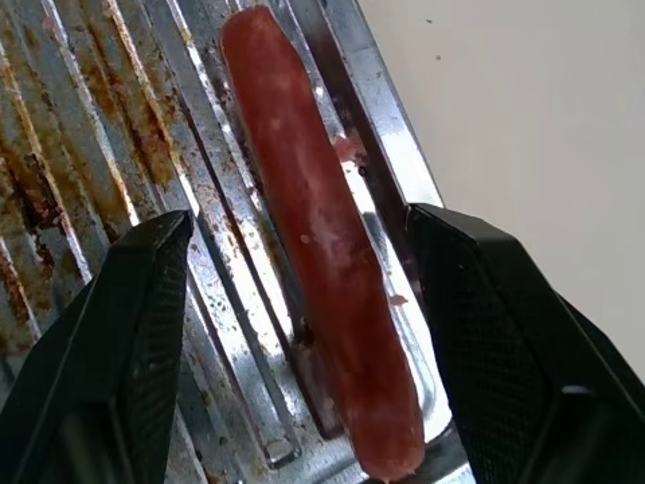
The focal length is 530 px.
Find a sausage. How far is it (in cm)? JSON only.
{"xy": [311, 202], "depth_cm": 10.9}
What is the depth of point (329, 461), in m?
0.122
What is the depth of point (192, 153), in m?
0.130
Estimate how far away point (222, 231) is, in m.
0.129
